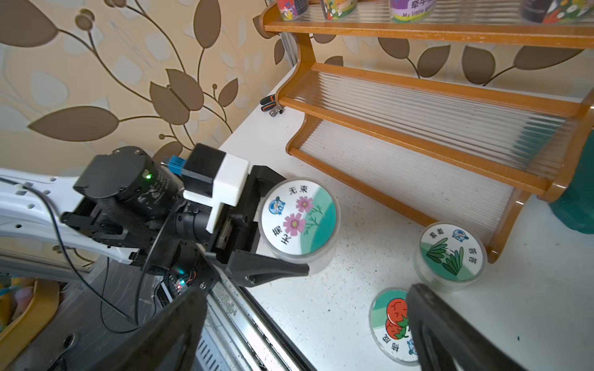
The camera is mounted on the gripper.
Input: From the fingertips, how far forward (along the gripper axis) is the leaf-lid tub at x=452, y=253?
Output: 16.1 centimetres
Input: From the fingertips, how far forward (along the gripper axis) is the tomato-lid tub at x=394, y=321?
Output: 10.9 centimetres
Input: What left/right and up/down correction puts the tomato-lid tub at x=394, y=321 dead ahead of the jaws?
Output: Right 12.2 centimetres, then down 19.3 centimetres
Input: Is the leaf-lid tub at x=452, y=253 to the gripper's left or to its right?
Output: Right
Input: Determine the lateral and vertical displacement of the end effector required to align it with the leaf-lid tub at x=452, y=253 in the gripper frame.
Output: Right 21.2 centimetres, then down 13.0 centimetres
